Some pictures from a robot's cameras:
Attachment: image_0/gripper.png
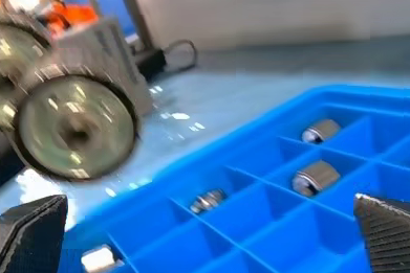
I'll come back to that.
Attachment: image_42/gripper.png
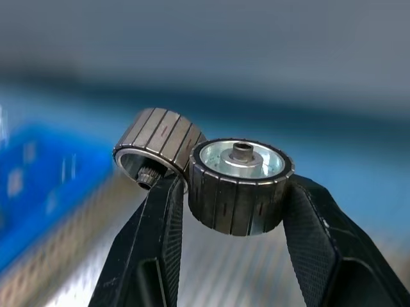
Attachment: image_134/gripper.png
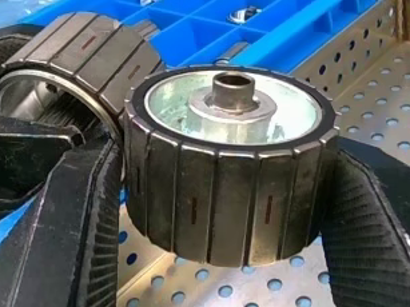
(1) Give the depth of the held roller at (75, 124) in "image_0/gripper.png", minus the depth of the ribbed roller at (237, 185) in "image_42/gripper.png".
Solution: 40 mm
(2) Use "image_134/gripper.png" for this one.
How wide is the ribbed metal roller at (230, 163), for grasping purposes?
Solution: ~33 mm
